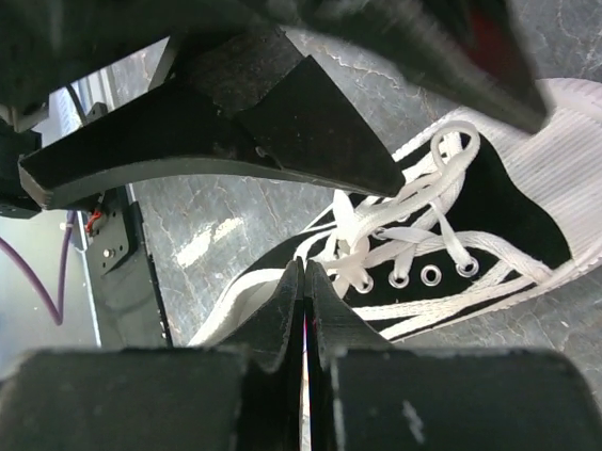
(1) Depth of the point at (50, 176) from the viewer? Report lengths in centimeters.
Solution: about 10.5 centimeters
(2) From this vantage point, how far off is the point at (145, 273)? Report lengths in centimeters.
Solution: about 41.4 centimeters
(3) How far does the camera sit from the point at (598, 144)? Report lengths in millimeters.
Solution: about 145 millimeters
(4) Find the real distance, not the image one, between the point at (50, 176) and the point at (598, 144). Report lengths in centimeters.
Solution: about 17.5 centimeters
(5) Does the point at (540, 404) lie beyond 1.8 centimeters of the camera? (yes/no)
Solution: yes
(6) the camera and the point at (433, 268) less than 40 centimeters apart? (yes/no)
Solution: yes
